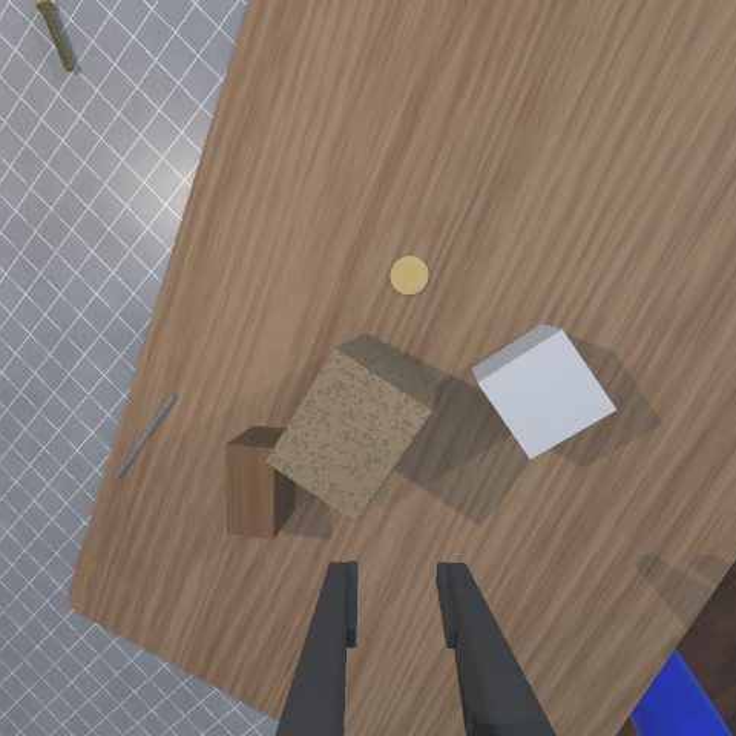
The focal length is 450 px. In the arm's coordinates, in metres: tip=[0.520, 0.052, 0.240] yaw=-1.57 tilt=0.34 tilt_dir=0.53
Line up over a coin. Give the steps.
Coin: pixel (410, 275)
Spot straight below the gripper: (423, 417)
Gap right in the image ~ -0.012 m
Gap up in the image ~ 0.090 m
Image right, in the arm's axes = (cos(yaw), sin(yaw)) = (cos(-1.57), sin(-1.57)) = (0.001, -1.000)
Image up, in the arm's axes = (-sin(yaw), cos(yaw)) = (1.000, 0.001)
Move = gap right * image right + gap up * image up = -0.012 * (0.001, -1.000) + 0.090 * (1.000, 0.001) = (0.090, 0.012) m
New position = tip + move = (0.520, 0.052) + (0.090, 0.012) = (0.610, 0.064) m
Distance to move = sqrt(0.090**2 + 0.012**2) = 0.091 m
Lined up before moving (within 0.02 m)? 0.091 >= 0.02, so no
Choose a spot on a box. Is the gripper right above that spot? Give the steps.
Box: pixel (354, 423)
Spot straight below the gripper: (423, 417)
Gap right in the image ~ -0.029 m
Gap up in the image ~ 0.019 m
Image right, in the arm's axes = (cos(yaw), sin(yaw)) = (cos(-1.57), sin(-1.57)) = (0.001, -1.000)
Image up, in the arm's axes = (-sin(yaw), cos(yaw)) = (1.000, 0.001)
Move = gap right * image right + gap up * image up = -0.029 * (0.001, -1.000) + 0.019 * (1.000, 0.001) = (0.019, 0.029) m
New position = tip + move = (0.520, 0.052) + (0.019, 0.029) = (0.539, 0.081) m
Distance to move = sqrt(0.019**2 + 0.029**2) = 0.035 m
Lined up (within 0.02 m)? 0.035 >= 0.02, so no
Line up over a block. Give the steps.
Block: pixel (542, 388)
Spot straight below the gripper: (423, 417)
Gap right in the image ~ 0.060 m
Gap up in the image ~ 0.032 m
Image right, in the arm's axes = (cos(yaw), sin(yaw)) = (cos(-1.57), sin(-1.57)) = (0.001, -1.000)
Image up, in the arm's axes = (-sin(yaw), cos(yaw)) = (1.000, 0.001)
Move = gap right * image right + gap up * image up = 0.060 * (0.001, -1.000) + 0.032 * (1.000, 0.001) = (0.032, -0.060) m
New position = tip + move = (0.520, 0.052) + (0.032, -0.060) = (0.552, -0.008) m
Distance to move = sqrt(0.032**2 + (-0.060)**2) = 0.068 m
Lined up before moving (within 0.02 m)? 0.068 >= 0.02, so no
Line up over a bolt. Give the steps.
Bolt: pixel (54, 31)
Spot straight below the gripper: (423, 417)
Gap right in the image ~ -0.242 m
Gap up in the image ~ 0.240 m
Image right, in the arm's axes = (cos(yaw), sin(yaw)) = (cos(-1.57), sin(-1.57)) = (0.001, -1.000)
Image up, in the arm's axes = (-sin(yaw), cos(yaw)) = (1.000, 0.001)
Move = gap right * image right + gap up * image up = -0.242 * (0.001, -1.000) + 0.240 * (1.000, 0.001) = (0.240, 0.242) m
New position = tip + move = (0.520, 0.052) + (0.240, 0.242) = (0.760, 0.294) m
Distance to move = sqrt(0.240**2 + 0.242**2) = 0.341 m
Lined up before moving (within 0.02 m)? 0.341 >= 0.02, so no
